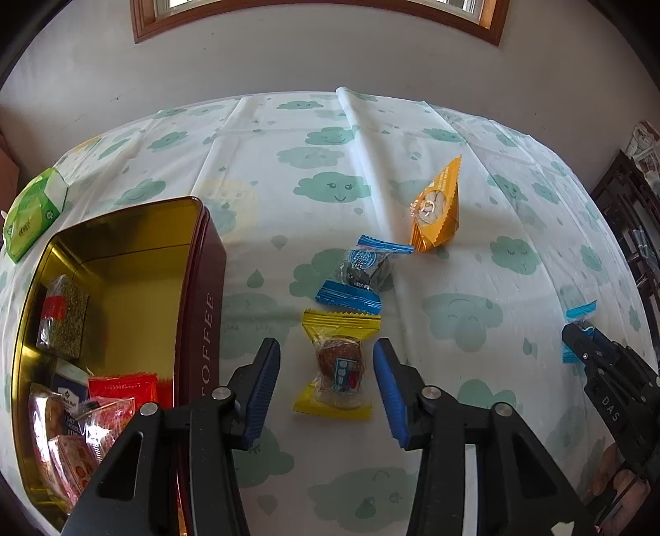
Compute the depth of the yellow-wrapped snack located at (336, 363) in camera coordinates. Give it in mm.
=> The camera is 117mm from the yellow-wrapped snack located at (336, 363).
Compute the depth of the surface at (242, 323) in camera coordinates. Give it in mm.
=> The camera is 149mm from the surface at (242, 323).
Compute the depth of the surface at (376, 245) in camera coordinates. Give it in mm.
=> The camera is 175mm from the surface at (376, 245).
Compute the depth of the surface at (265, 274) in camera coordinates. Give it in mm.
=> The camera is 167mm from the surface at (265, 274).
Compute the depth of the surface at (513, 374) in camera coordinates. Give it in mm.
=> The camera is 137mm from the surface at (513, 374).
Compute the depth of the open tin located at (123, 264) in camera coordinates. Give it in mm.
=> The camera is 162mm from the open tin located at (123, 264).
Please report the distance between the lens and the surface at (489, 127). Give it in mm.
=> Close to 359mm.
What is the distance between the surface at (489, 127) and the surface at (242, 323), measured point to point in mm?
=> I'd say 536mm.
